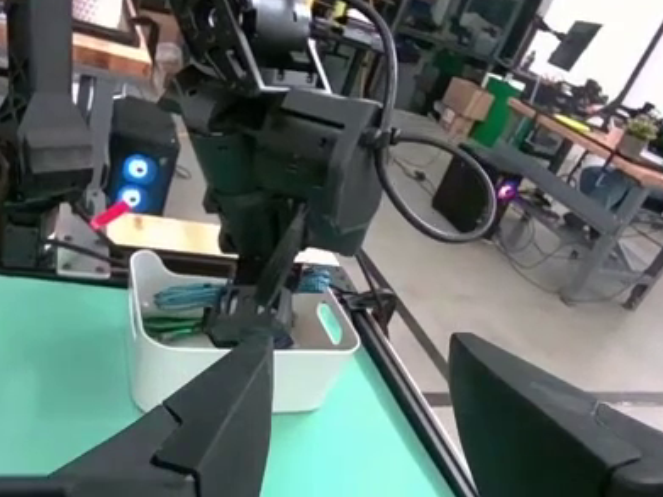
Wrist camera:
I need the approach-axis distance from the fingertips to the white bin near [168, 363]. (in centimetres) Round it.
Estimated 27 centimetres.
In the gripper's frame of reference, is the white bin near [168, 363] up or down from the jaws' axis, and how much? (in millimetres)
The up/down offset of the white bin near [168, 363] from the tool axis, in the gripper's own frame, is 159 millimetres down.
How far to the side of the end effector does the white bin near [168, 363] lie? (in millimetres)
For the white bin near [168, 363]: 128 millimetres to the left.
